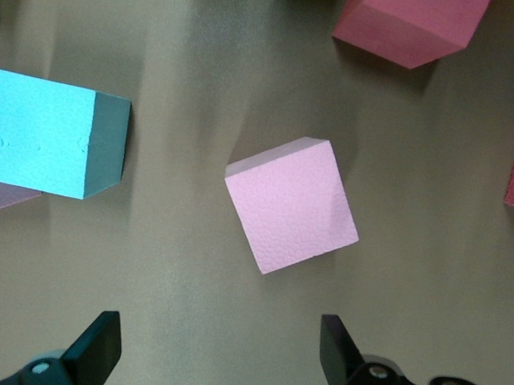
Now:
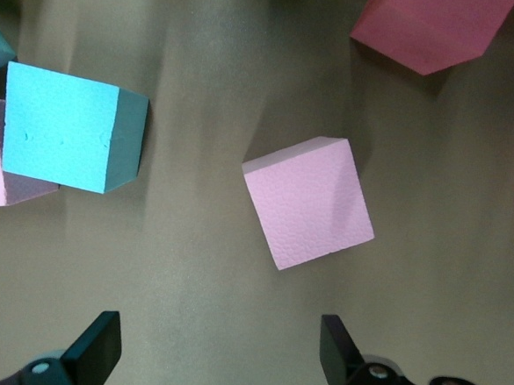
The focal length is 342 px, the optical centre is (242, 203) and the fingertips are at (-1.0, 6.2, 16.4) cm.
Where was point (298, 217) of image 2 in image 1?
[281, 220]
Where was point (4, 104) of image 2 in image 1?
out of view
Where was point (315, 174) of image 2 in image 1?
[297, 177]
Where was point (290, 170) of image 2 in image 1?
[271, 173]
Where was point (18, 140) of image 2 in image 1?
out of view
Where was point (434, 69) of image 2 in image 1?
[420, 63]
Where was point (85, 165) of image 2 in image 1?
[63, 170]
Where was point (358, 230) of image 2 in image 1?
[341, 232]
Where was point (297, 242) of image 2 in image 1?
[280, 246]
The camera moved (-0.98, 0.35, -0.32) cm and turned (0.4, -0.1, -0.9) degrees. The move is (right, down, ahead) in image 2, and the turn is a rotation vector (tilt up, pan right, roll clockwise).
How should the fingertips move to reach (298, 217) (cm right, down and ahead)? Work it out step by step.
In image 1: (281, 220)
Lens distortion: small
With the camera's turn undone = (281, 220) rotated by (-0.4, 0.1, 0.9) degrees = (281, 223)
Disparity in x = 281 - 298 = -17 px
Pixels from centre = 281 - 242 = 39 px
Depth = (focal length * move right - pixels from centre * move ahead) / disparity = (342 * (-0.98) - 39 * (-0.32)) / (-17) = (-335.16 - (-12.48)) / (-17) = -322.68 / (-17) = 19.0 cm
Right of the camera = (x - centre x) * depth / focal length = (298 - 242) * 19.0 / 342 = 3.1 cm
Down from the camera = (y - centre y) * depth / focal length = (217 - 203) * 19.0 / 342 = 0.8 cm
Offset = (right, down, depth) - fingertips = (3.1, 0.8, 19.0) - (-1.0, 6.2, 16.4) = (4.1, -5.4, 2.6) cm
Would the fingertips close on that exact spot? no
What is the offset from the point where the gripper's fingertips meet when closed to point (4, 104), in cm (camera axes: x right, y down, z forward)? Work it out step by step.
In image 1: out of view, so can't triangulate
Depth: about 19.1 cm
Right of the camera: about -13.5 cm
Down from the camera: about -5.6 cm
Offset = (right, down, depth) - fingertips = (-13.5, -5.6, 19.1) - (-1.0, 6.2, 16.4) = (-12.5, -11.8, 2.7) cm
Would the fingertips close on that exact spot? no
